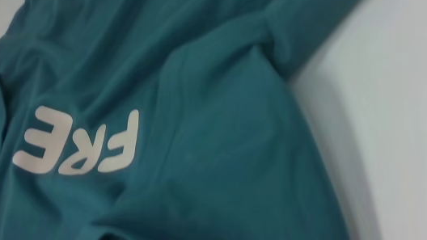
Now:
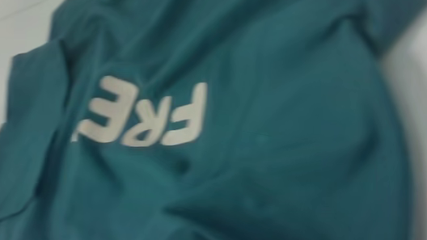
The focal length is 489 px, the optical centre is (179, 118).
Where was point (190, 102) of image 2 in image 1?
[125, 129]
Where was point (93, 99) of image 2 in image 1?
[27, 130]
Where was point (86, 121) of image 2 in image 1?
[21, 152]
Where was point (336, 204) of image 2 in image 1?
[254, 216]
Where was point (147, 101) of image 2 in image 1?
[83, 130]
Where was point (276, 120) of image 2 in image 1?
[201, 141]
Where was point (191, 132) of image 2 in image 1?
[126, 157]
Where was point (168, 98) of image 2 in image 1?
[104, 127]
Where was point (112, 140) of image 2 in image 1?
[49, 170]
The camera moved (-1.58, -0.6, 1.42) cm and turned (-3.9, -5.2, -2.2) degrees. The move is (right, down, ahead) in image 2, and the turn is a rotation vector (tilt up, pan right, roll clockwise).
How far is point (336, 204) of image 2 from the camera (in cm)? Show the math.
Same point in image 1: (254, 216)
Lens distortion: small
Without the rotation = (254, 216) rotated by (3.9, 5.2, 2.2) degrees = (296, 187)
Parallax in x = 296 - 336 = -40 px
Pixels from centre = 296 - 179 = 117 px
Depth = (focal length × move right - pixels from centre × move ahead) / parallax = (489 × (-1.58) - 117 × 1.42) / (-40) = (-772.62 - 166.14) / (-40) = -938.76 / (-40) = 23.5 cm
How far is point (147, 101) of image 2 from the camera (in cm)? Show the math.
Same point in image 1: (83, 130)
Lens distortion: small
Without the rotation = (83, 130) rotated by (3.9, 5.2, 2.2) degrees = (129, 94)
Parallax in x = 129 - 147 = -18 px
Pixels from centre = 129 - 179 = -50 px
Depth = (focal length × move right - pixels from centre × move ahead) / parallax = (489 × (-1.58) - (-50) × 1.42) / (-18) = (-772.62 - (-71)) / (-18) = -701.62 / (-18) = 39.0 cm
